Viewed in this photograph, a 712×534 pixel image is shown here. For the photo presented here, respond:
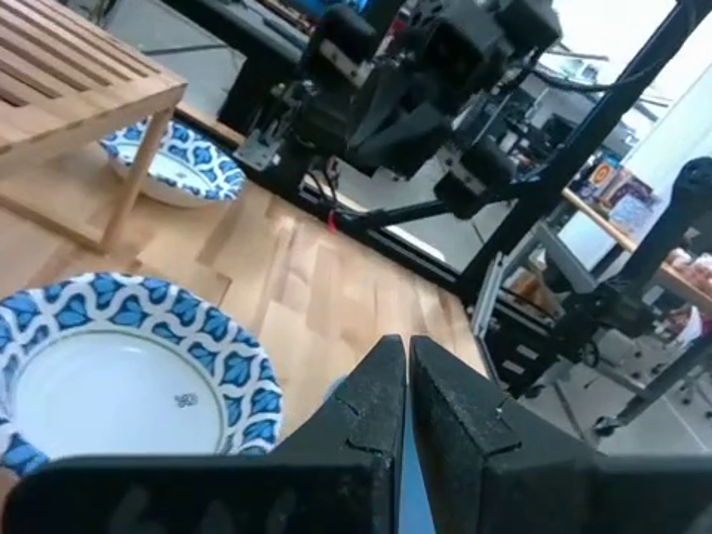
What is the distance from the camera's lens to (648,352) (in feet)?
10.46

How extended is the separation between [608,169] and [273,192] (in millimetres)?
3148

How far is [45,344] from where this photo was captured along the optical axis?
302mm

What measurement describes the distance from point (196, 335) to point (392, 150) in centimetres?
20.1

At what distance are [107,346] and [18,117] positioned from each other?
184 mm

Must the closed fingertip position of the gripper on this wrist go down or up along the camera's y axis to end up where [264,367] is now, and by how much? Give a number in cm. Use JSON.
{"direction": "down", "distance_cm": 5.3}

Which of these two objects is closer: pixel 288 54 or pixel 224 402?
pixel 224 402

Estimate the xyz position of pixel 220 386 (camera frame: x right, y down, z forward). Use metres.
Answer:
(-0.101, 0.089, 0.359)

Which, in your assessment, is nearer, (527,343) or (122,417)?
(122,417)

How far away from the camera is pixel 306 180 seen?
0.77 m

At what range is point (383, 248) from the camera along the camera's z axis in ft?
2.64

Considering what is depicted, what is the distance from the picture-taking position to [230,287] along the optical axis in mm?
492

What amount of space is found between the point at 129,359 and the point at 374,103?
0.819 feet

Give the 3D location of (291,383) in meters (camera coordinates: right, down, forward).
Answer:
(-0.057, 0.103, 0.426)

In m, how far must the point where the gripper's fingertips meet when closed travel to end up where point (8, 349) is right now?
0.26

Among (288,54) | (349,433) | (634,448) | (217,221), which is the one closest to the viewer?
(349,433)

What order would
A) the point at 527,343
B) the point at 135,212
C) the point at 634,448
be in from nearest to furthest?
the point at 135,212, the point at 527,343, the point at 634,448

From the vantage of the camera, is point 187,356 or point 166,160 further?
point 166,160

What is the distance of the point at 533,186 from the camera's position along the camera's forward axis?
75.5 centimetres

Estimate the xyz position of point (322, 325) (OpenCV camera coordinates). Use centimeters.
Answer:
(-3.7, 6.4, 52.8)

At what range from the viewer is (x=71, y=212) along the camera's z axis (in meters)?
0.44

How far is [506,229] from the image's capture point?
0.79 metres

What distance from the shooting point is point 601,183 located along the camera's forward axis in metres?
3.21

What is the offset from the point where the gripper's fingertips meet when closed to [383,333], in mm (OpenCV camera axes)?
(22, 61, 482)

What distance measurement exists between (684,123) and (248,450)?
3917 mm

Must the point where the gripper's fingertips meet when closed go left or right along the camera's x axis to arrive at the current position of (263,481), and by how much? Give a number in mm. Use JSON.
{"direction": "left", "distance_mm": 19}

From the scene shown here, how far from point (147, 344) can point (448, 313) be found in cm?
50.2
